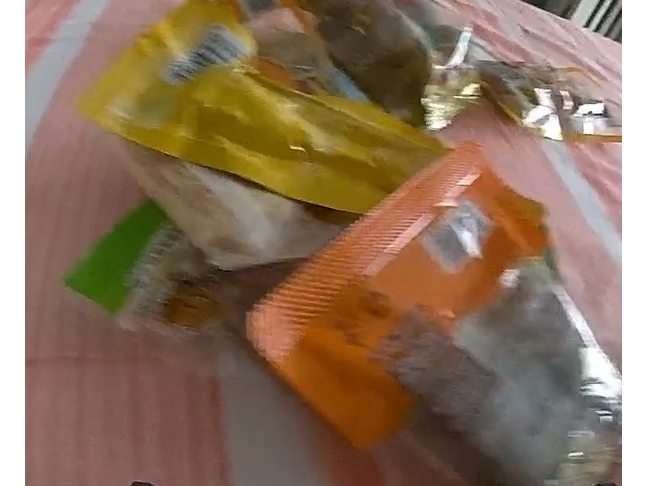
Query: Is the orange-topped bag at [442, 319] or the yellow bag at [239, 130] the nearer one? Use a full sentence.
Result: Out of the orange-topped bag at [442, 319] and the yellow bag at [239, 130], closest to the camera is the orange-topped bag.
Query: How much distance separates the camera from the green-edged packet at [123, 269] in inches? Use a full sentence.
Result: The green-edged packet at [123, 269] is at a depth of 5.3 inches.
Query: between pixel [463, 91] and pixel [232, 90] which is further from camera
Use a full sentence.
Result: From the camera's viewpoint, the farther of pixel [463, 91] and pixel [232, 90] is pixel [463, 91].
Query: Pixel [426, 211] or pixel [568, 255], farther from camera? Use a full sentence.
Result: Comparing pixel [426, 211] with pixel [568, 255], the object at greater depth is pixel [568, 255].
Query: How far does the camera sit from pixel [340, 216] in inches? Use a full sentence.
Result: From the viewpoint of this photo, pixel [340, 216] is 6.0 inches away.
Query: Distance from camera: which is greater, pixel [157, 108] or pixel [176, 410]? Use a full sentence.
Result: Ranking pixel [157, 108] and pixel [176, 410] by depth, the farther comes out as pixel [157, 108].
